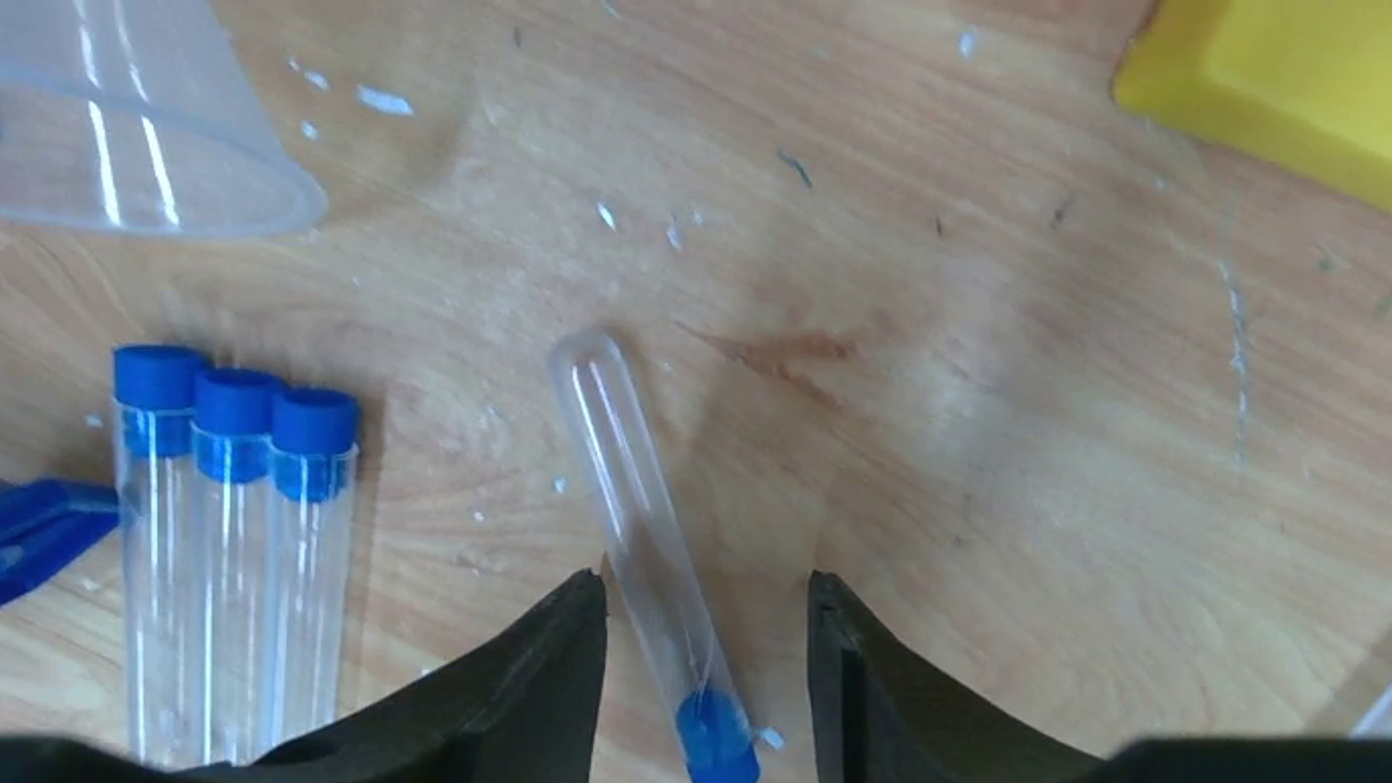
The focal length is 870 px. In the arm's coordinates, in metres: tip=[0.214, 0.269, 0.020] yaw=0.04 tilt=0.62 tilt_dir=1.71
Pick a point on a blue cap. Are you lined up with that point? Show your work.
Blue cap: pixel (721, 761)
Spot straight below the gripper: (708, 584)
Error right in the picture ≈ 0.002 m
Error up in the picture ≈ -0.033 m
Picture right, in the arm's axes = (cos(yaw), sin(yaw)) = (cos(0.04), sin(0.04)) = (0.999, 0.040)
Picture up, in the arm's axes = (-sin(yaw), cos(yaw)) = (-0.040, 0.999)
Move = error right * picture right + error up * picture up = 0.002 * (0.999, 0.040) + (-0.033) * (-0.040, 0.999) = (0.003, -0.033) m
Target = tip + move = (0.214, 0.269) + (0.003, -0.033) = (0.217, 0.236) m
Length of the move = sqrt(0.003^2 + (-0.033)^2) = 0.033 m
Lined up (within 0.02 m)? 0.033 >= 0.02, so no
